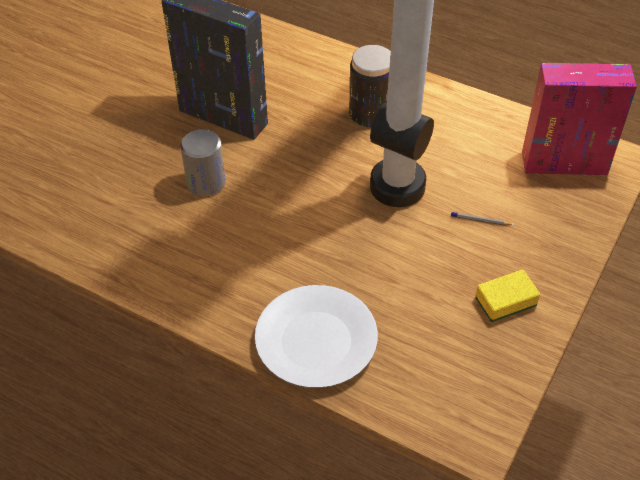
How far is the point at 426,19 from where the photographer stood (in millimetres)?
1461

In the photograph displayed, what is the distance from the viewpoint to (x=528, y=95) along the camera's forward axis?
325.1 cm

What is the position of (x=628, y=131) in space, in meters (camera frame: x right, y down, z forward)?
(1.028, -0.361, 3.132)

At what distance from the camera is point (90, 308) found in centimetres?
268.5

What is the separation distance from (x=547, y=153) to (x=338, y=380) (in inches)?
24.22

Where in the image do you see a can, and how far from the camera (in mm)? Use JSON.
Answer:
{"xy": [203, 162], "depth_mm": 1699}

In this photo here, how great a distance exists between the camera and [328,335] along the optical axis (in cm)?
156.4

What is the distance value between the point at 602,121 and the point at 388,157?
39.1cm

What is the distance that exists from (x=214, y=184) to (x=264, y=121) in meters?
0.203

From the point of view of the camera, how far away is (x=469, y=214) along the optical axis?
173.8 centimetres

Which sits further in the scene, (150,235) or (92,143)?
(92,143)

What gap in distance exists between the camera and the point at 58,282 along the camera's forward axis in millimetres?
1673

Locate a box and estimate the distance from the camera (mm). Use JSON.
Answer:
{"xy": [577, 118], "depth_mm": 1690}

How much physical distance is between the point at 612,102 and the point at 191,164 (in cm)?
75.8

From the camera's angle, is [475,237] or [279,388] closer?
[279,388]

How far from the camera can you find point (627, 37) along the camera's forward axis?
3.450 metres

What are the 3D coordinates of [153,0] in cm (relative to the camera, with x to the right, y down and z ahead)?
(-38.4, -55.2, 216.7)

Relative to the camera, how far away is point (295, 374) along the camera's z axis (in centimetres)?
150.5

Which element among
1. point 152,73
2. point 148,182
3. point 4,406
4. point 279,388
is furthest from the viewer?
point 4,406
